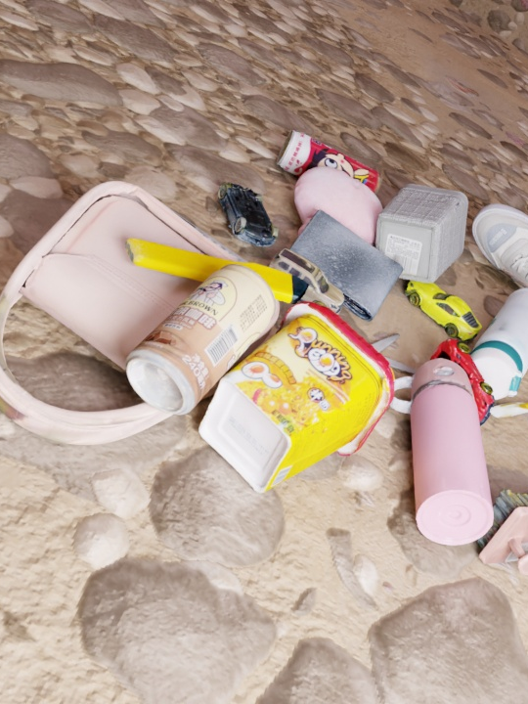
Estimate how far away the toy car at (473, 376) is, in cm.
93.8
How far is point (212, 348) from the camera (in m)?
0.627
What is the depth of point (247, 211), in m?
0.973
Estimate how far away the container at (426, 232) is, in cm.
110.0
